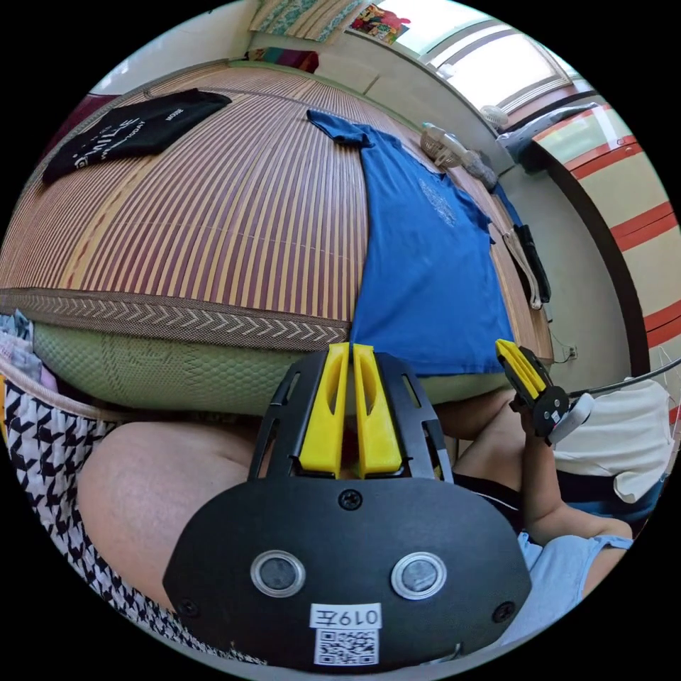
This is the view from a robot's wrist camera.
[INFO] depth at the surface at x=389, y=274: 38.8 centimeters
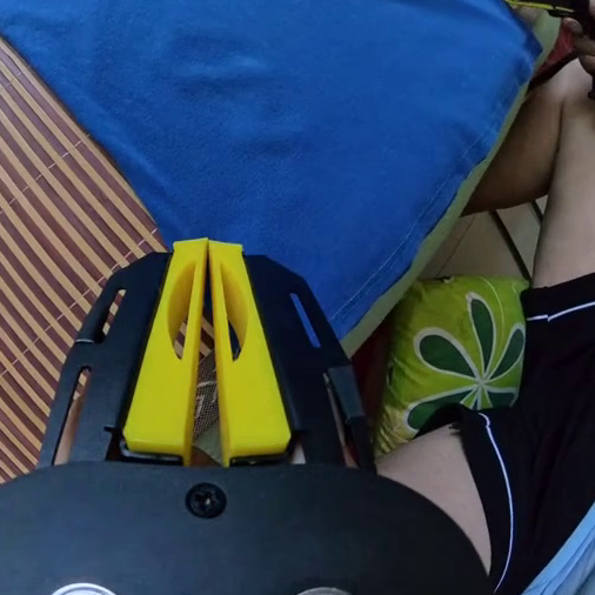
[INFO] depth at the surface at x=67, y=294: 25.7 centimeters
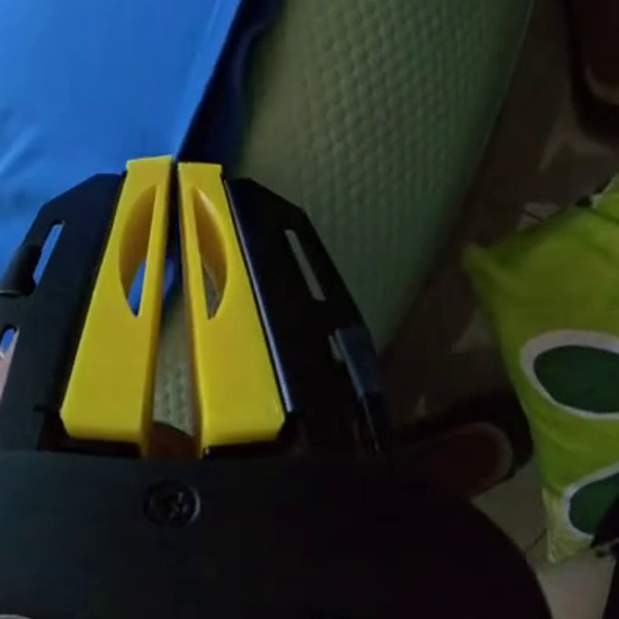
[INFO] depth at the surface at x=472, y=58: 28.9 centimeters
